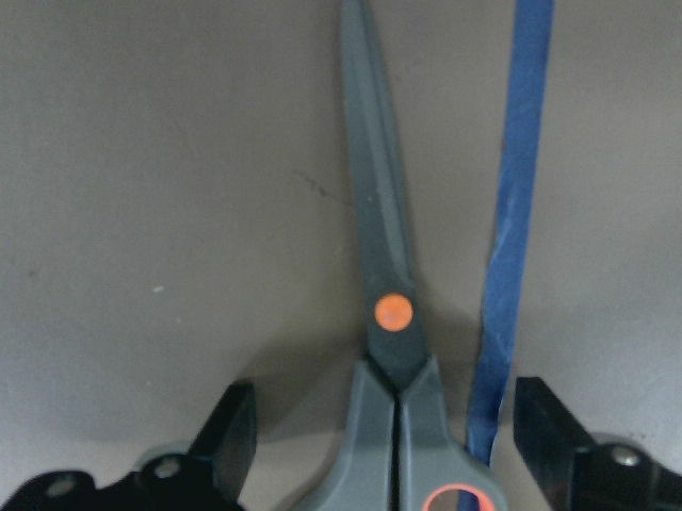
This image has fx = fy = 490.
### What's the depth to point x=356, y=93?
Roughly 122 millimetres.

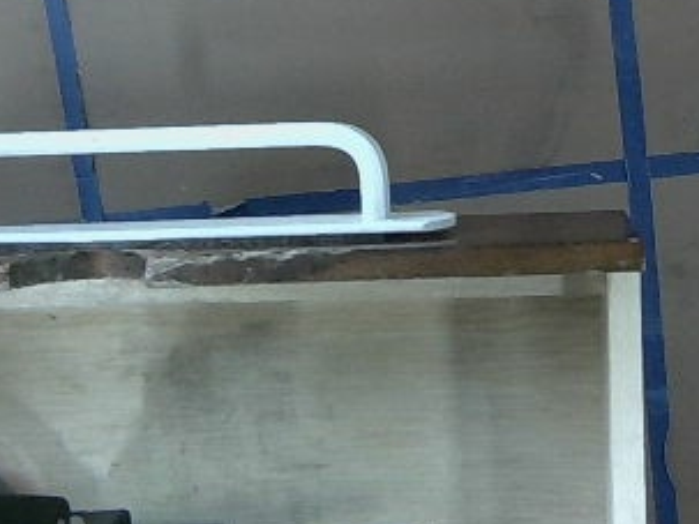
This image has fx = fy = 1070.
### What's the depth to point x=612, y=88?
Roughly 441 millimetres.

